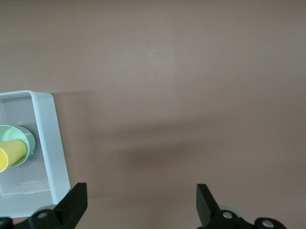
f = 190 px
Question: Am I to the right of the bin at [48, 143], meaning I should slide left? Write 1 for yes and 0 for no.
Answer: 1

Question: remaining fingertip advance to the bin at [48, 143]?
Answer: approximately 0.305 meters

